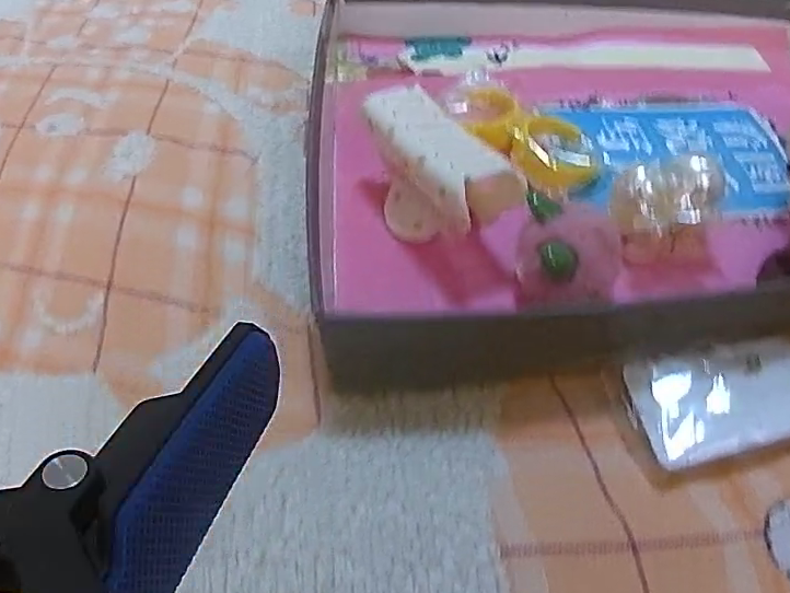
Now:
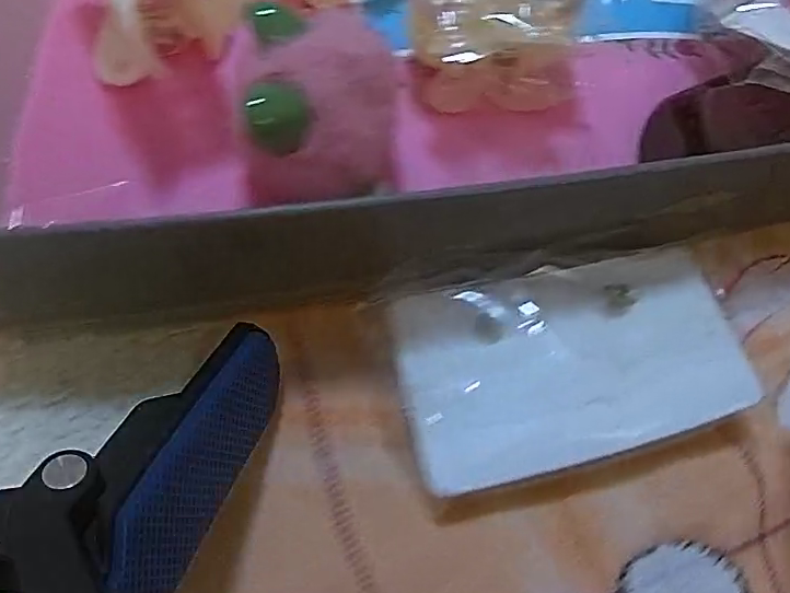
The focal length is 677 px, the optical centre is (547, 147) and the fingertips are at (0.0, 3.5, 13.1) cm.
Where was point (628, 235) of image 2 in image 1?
[754, 330]
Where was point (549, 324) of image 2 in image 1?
[717, 378]
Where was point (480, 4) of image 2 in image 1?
[661, 198]
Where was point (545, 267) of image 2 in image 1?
[710, 347]
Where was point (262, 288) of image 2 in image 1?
[534, 363]
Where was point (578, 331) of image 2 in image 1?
[732, 382]
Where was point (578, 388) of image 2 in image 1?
[733, 414]
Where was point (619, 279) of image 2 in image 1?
[754, 353]
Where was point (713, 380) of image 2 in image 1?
out of view
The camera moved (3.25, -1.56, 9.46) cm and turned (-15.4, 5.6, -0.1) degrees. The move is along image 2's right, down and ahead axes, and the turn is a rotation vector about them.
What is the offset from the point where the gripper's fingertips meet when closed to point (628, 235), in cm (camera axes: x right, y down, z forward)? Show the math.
In image 1: (754, 330)
Lens distortion: too large to triangulate
Estimated depth ≈ 13.4 cm
Right of the camera = (x − centre x) × depth / focal length = (628 − 547) × 13.4 / 677 = 1.6 cm
Down from the camera = (y − centre y) × depth / focal length = (235 − 147) × 13.4 / 677 = 1.7 cm
Offset = (right, down, depth) − fingertips = (1.6, 1.7, 13.4) − (0.0, 3.5, 13.1) = (1.6, -1.8, 0.3) cm
Would closing now pinch that exact spot? maybe
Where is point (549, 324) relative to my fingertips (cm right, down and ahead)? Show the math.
In image 1: (717, 378)
Lens distortion: too large to triangulate
Estimated depth ≈ 12.2 cm
Right of the camera = (x − centre x) × depth / focal length = (549 − 547) × 12.2 / 677 = 0.0 cm
Down from the camera = (y − centre y) × depth / focal length = (324 − 147) × 12.2 / 677 = 3.2 cm
Offset = (right, down, depth) − fingertips = (0.0, 3.2, 12.2) − (0.0, 3.5, 13.1) = (0.0, -0.3, -0.9) cm
Would closing now pinch that exact spot? yes
